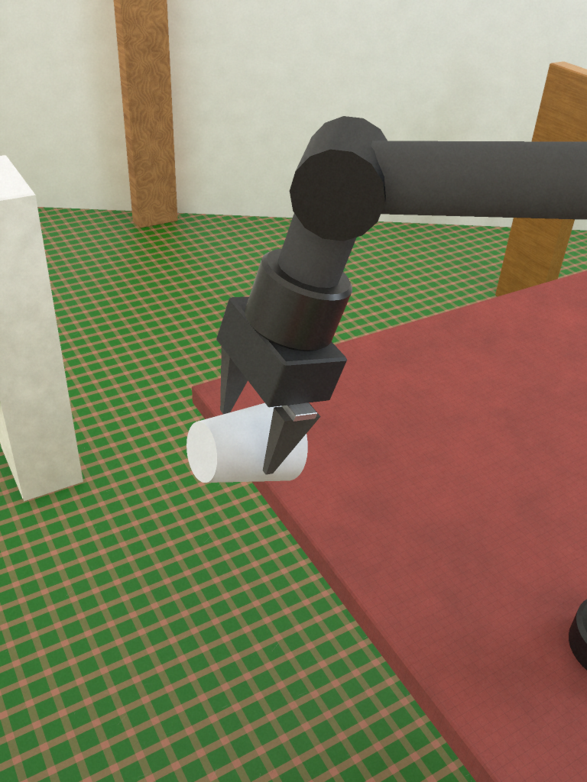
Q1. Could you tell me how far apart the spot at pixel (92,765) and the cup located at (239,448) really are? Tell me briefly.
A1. Estimated: 121.0 cm.

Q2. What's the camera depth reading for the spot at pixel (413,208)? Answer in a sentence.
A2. It's about 48.1 cm away.

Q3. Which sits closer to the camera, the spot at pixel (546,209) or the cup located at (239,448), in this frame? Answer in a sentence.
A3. The closer one is the spot at pixel (546,209).

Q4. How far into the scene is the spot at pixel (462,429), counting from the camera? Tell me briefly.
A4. Approximately 94.1 cm.

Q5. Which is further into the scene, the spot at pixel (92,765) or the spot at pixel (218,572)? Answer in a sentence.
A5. It's the spot at pixel (218,572).

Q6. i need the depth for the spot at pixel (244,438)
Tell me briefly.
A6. 59.7 cm from the camera.

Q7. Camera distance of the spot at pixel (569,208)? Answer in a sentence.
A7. I'd estimate 45.6 cm.

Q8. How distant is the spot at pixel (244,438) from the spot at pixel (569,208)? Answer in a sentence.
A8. I get 28.7 cm.

